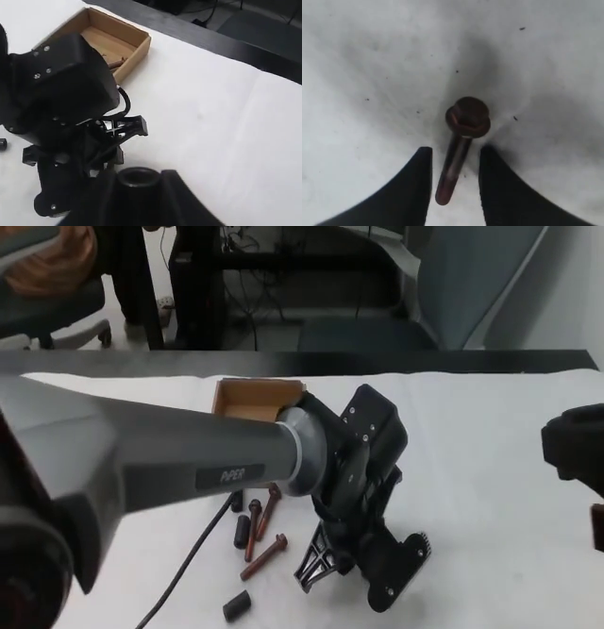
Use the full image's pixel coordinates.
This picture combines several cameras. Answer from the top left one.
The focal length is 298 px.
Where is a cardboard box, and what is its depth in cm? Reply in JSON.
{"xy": [139, 48], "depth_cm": 53.1}
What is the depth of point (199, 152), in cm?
46.0
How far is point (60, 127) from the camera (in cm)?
27.3
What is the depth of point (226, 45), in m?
0.61
